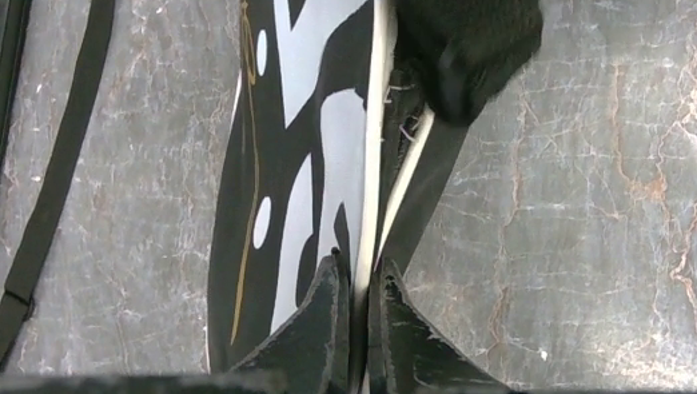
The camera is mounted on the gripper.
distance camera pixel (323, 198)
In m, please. 0.153 m
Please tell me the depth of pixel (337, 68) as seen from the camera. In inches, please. 5.6 in
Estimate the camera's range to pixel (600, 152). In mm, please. 301 mm
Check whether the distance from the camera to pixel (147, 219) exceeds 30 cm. yes
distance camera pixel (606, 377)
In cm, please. 30.3 cm
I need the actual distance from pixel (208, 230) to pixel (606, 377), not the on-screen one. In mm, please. 242 mm
